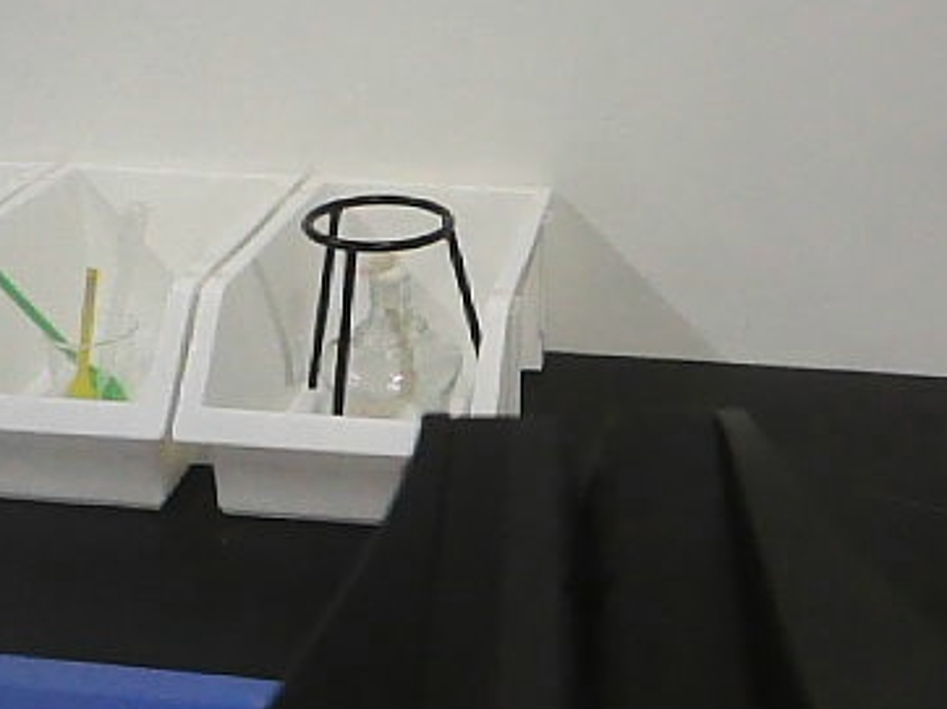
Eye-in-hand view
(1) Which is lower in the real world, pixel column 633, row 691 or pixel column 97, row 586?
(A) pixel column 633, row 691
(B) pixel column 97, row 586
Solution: (B)
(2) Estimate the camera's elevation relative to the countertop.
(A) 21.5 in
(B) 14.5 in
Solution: (B)
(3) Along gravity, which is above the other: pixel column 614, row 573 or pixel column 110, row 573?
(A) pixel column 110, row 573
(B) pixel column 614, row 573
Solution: (B)
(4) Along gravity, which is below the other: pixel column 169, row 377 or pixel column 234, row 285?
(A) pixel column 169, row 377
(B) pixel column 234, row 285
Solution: (A)
